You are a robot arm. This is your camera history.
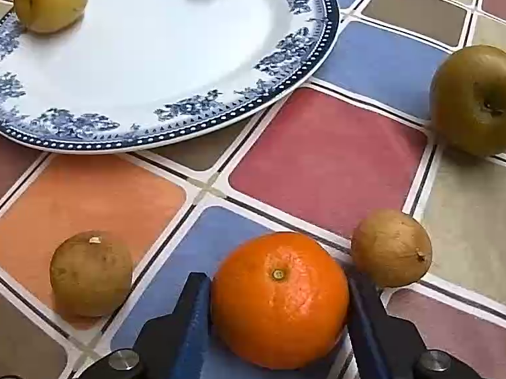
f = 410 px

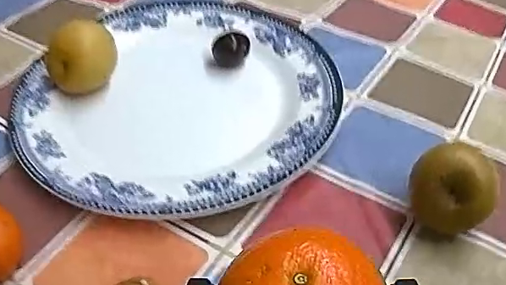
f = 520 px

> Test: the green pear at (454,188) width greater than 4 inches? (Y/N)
N.
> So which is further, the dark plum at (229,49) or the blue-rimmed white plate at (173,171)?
The dark plum.
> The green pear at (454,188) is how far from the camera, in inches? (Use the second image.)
10.0 inches.
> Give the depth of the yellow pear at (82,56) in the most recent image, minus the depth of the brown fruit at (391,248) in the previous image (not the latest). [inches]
7.2 inches.
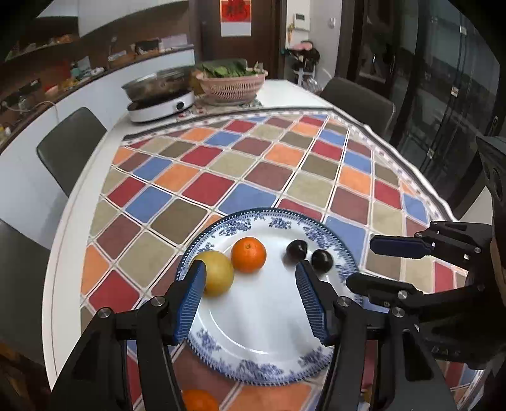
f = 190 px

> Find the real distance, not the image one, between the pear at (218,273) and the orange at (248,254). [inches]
1.6 inches.
